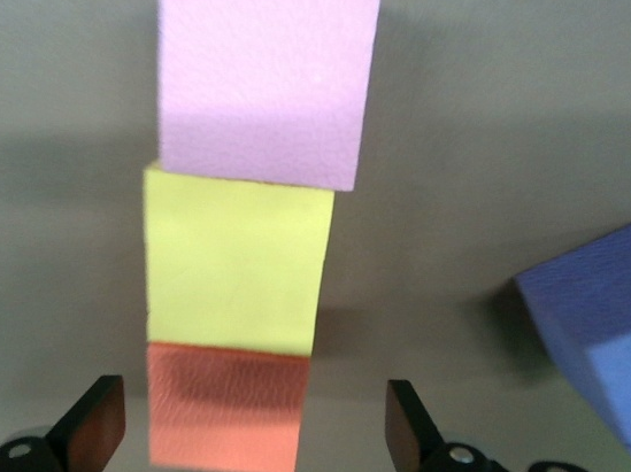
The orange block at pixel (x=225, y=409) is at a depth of 169 mm.
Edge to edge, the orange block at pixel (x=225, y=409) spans 58 mm.
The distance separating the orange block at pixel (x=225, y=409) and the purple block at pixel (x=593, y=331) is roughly 139 mm.
